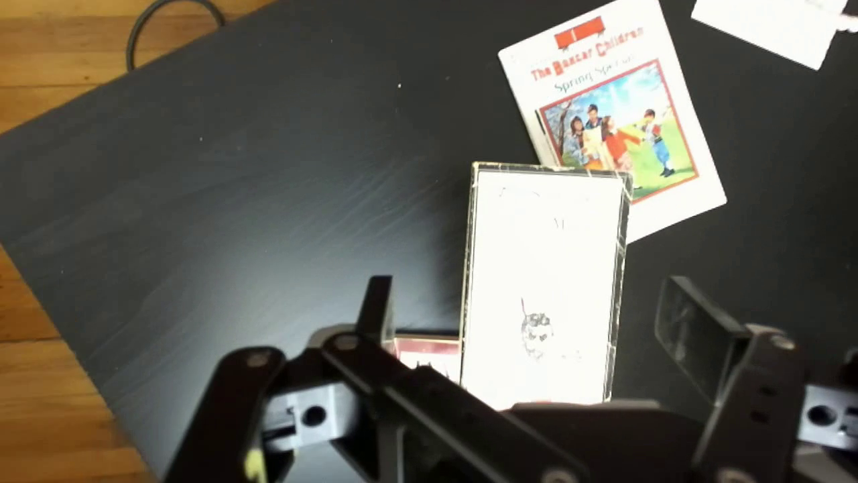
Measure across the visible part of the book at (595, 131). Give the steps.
Real span ≈ 13.7 cm
Endpoints: (536, 154), (689, 95)
Apparent span = √((689 − 536)² + (154 − 95)²) = 164 px
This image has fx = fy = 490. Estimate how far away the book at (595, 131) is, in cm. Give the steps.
Depth = focal length × real span ÷ apparent span = 490 × 13.7 ÷ 164 = 40.9 cm
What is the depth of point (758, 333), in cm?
12.1
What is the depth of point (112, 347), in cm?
41.7
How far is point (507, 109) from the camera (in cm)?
41.7
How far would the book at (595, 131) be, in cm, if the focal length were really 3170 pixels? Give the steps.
Depth = focal length × real span ÷ apparent span = 3170 × 13.7 ÷ 164 = 264.8 cm
